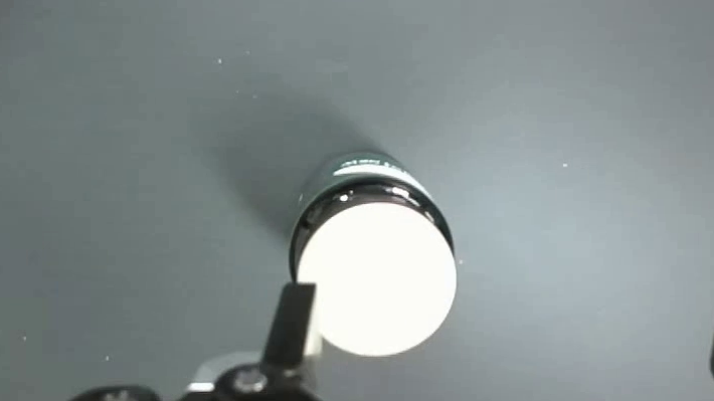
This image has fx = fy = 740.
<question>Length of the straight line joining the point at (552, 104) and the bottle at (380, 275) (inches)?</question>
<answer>~6.4 inches</answer>
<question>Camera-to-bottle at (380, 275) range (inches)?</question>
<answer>9.5 inches or so.</answer>
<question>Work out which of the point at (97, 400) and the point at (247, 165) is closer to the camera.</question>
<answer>It's the point at (97, 400).</answer>
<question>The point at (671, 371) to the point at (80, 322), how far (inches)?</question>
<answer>Somewhere around 12.1 inches.</answer>
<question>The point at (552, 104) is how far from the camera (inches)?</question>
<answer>Maybe 14.1 inches.</answer>
